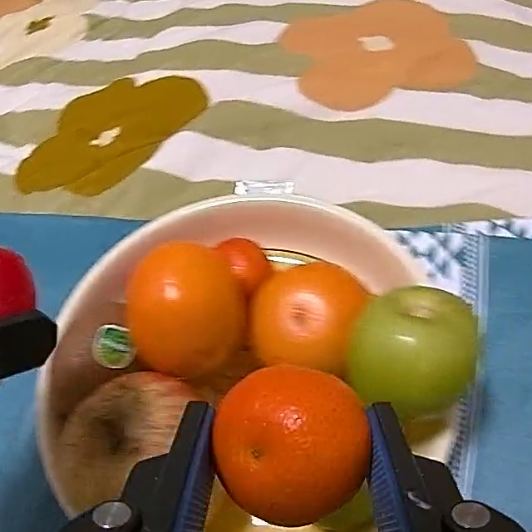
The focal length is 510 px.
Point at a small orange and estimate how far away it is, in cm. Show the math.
Position in the image: (289, 444)
Edges: (214, 445), (369, 445)
Apparent size = 369 - 214 = 155 px
Actual size ~ 3.3 cm
Distance from the camera = focal length * actual size / apparent size = 510 * 3.3 / 155 = 10.9 cm
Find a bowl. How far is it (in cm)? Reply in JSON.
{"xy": [392, 254], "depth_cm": 24.2}
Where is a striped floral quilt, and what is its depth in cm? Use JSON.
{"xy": [285, 96], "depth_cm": 64.2}
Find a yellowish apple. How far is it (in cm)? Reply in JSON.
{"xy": [118, 421], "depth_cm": 18.4}
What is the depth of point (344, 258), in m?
0.264
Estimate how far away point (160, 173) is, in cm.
58.6
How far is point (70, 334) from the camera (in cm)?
24.6
